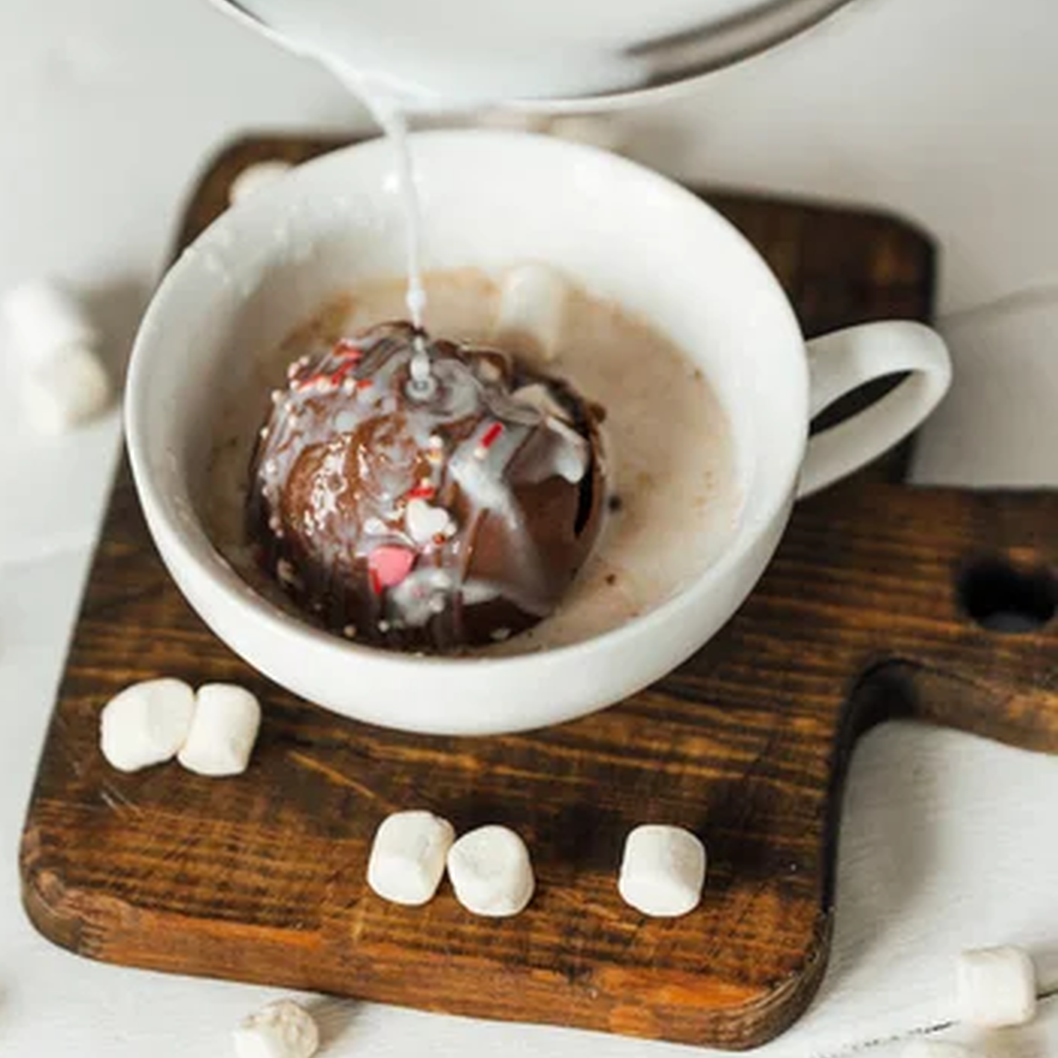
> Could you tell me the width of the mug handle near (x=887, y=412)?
about 0.9 in
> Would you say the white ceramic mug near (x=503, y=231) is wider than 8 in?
no
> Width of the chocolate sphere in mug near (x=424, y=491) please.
about 2.2 in
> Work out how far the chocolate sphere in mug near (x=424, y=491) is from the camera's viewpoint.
about 24.4 in
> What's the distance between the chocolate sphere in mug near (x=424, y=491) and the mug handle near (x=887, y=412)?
about 3.1 in
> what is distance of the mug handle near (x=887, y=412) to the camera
about 25.2 in
